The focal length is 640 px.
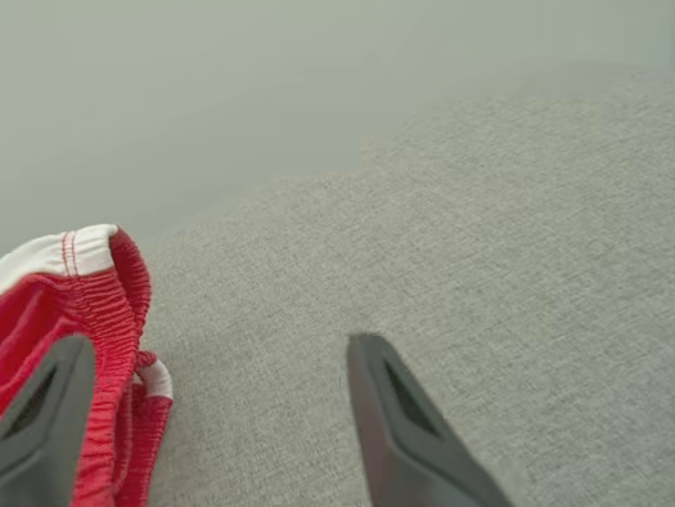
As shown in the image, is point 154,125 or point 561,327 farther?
point 154,125

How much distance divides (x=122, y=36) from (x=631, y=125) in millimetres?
467

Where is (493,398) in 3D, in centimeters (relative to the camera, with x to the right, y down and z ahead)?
(4.9, 4.7, 21.8)

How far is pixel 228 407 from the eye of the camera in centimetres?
24.2

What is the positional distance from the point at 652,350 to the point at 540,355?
0.103 feet

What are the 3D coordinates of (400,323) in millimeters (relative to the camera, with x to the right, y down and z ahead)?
(24, 28, 258)

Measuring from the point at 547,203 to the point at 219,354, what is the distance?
0.513ft

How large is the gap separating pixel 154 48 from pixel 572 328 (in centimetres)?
52.9

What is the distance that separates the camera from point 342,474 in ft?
0.671

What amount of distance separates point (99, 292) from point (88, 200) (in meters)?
0.498

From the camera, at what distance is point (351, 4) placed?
69.9 centimetres

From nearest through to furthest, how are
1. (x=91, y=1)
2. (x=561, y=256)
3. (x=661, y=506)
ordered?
(x=661, y=506) → (x=561, y=256) → (x=91, y=1)

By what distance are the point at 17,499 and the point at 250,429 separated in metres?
0.162

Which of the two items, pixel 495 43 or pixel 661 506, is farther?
pixel 495 43

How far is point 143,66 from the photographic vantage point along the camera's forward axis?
63.5 cm

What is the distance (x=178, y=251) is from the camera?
14.43 inches

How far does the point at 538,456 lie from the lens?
0.197 meters

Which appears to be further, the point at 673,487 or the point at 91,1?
the point at 91,1

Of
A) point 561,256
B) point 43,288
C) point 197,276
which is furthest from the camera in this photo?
point 197,276

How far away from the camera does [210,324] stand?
29.0 centimetres

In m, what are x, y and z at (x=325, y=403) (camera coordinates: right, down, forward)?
(-0.004, 0.054, 0.231)

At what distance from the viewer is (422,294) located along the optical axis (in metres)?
0.270

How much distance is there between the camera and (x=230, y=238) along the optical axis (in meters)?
0.363
